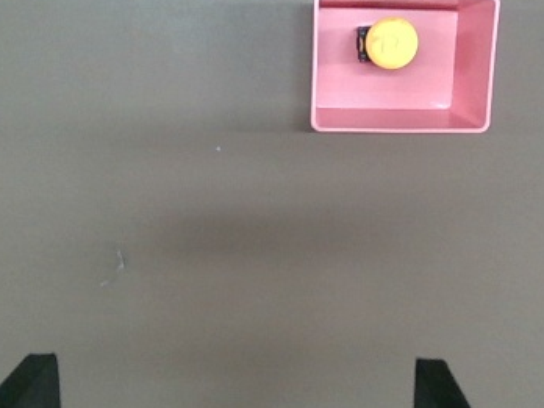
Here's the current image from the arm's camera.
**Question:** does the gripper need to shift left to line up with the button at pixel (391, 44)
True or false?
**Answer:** False.

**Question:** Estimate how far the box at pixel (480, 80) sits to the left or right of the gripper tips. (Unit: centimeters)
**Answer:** Right 17.6cm.

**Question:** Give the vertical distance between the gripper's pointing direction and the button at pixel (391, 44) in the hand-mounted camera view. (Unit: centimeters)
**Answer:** Up 10.7cm.

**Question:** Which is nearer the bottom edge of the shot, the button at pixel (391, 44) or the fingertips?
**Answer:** The fingertips.

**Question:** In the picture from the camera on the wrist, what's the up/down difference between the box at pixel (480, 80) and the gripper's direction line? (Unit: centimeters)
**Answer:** Up 8.1cm.

